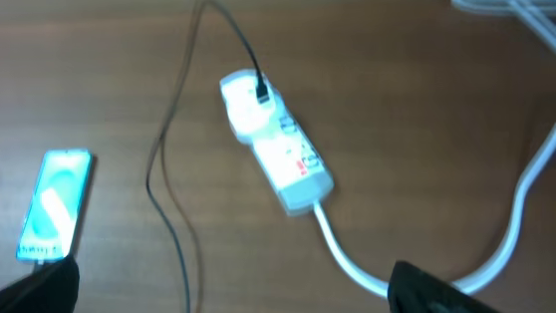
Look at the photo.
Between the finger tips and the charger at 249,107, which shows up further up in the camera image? the charger at 249,107
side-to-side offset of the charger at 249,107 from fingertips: right 1.7 cm
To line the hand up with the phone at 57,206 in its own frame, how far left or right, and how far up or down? left 22.8 cm, then down 15.8 cm
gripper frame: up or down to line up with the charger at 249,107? down
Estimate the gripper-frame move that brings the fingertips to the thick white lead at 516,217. right 31.8 cm, then down 14.1 cm, then forward 23.1 cm
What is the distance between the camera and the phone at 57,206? roughly 41.1 cm
